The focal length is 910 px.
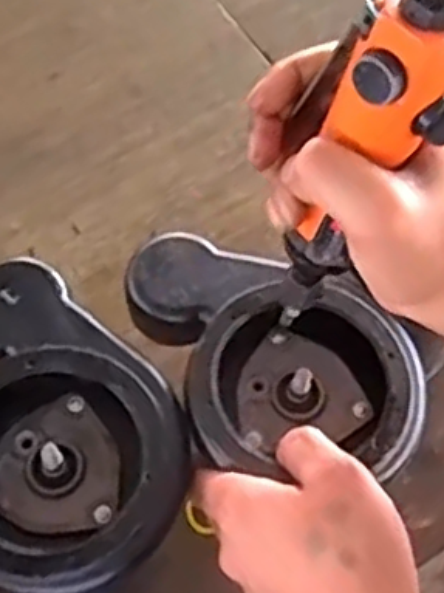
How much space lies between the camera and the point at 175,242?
0.49m

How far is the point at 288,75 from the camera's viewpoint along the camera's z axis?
358 mm

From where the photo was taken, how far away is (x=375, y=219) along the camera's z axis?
336 mm

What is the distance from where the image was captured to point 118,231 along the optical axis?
27.81 inches

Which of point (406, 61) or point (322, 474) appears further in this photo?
point (322, 474)

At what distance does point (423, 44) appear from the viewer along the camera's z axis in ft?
0.98

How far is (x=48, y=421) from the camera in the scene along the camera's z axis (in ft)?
1.53

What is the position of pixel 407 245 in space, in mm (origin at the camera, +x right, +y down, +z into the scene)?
(69, -19, 339)

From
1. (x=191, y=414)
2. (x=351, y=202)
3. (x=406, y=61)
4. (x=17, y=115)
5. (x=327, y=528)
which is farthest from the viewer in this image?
(x=17, y=115)

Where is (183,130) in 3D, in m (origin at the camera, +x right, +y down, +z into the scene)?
(-0.032, -0.137, 0.743)

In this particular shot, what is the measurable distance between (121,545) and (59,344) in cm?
10.6

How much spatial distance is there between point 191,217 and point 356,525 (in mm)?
369

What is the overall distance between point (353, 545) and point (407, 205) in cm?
14.0

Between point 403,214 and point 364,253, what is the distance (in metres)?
0.02

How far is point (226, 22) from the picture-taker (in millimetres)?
802

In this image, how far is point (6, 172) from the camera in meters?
0.73

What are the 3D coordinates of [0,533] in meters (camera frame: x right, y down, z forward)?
(-0.103, 0.109, 0.433)

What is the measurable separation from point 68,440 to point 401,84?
0.830ft

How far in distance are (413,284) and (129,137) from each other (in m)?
0.44

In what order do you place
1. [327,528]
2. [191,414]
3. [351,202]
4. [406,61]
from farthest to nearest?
[191,414] > [327,528] > [351,202] > [406,61]

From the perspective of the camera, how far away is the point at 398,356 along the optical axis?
0.46m

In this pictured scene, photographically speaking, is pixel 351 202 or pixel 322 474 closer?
pixel 351 202

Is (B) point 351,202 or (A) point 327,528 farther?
(A) point 327,528
